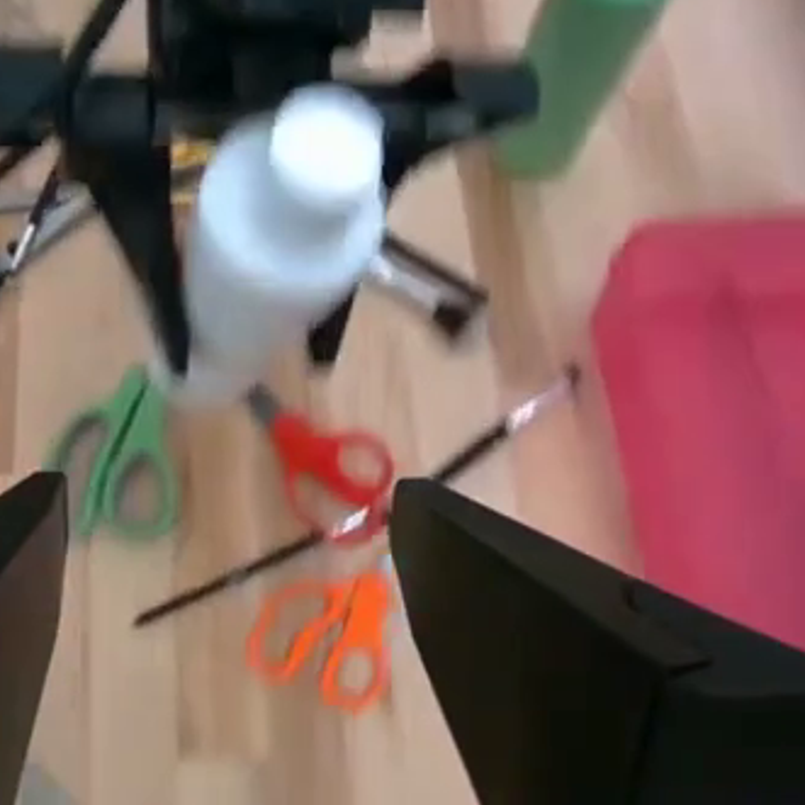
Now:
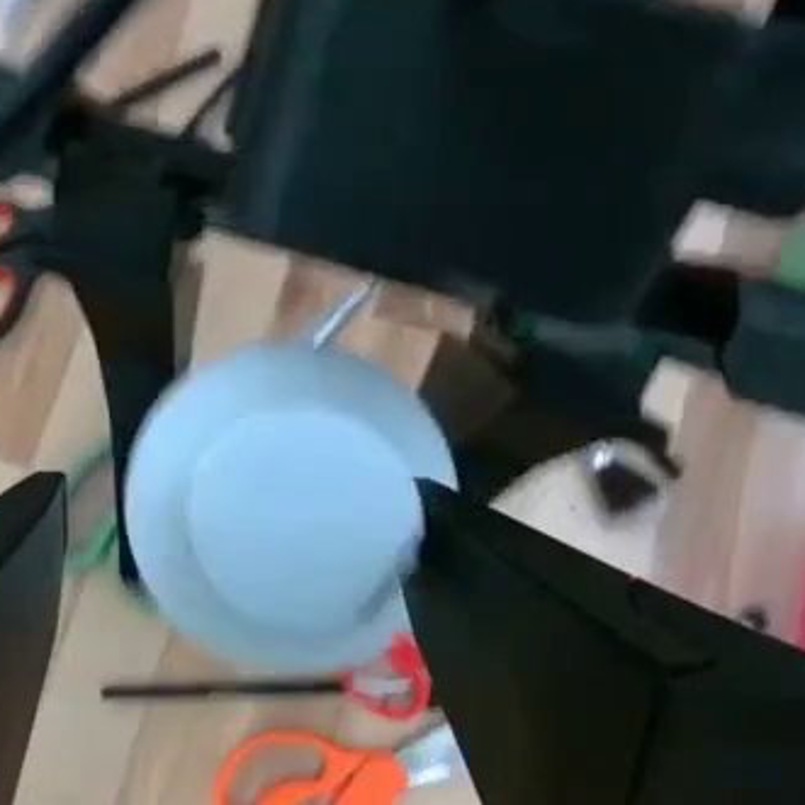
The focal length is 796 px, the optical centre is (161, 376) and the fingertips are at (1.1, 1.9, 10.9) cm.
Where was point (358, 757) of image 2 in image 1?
[351, 583]
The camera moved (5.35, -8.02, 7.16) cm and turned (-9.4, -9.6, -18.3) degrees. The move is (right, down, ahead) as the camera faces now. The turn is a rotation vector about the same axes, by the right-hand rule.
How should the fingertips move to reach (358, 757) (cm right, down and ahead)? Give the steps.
Same point in image 1: (351, 583)
Lens distortion: small
With the camera's turn undone = (351, 583) rotated by (9.4, 9.6, 18.3) degrees = (431, 527)
Shift in y = 527 − 757 = -230 px
Pixels from centre = 527 − 376 = 151 px
Depth = (focal length × move down − pixels from centre × move ahead) ÷ shift = (796 × (-8.02) − 151 × 7.16) ÷ (-230) = (-6383.92 − 1081.16) ÷ (-230) = -7465.08 ÷ (-230) = 32.5 cm
Right of the camera ≈ 8.1 cm
Down from the camera ≈ 15.7 cm
From the fingertips = (right, down, depth) − fingertips = (8.1, 15.7, 32.5) − (1.1, 1.9, 10.9) = (7.0, 13.8, 21.6) cm
Between the fingers? no
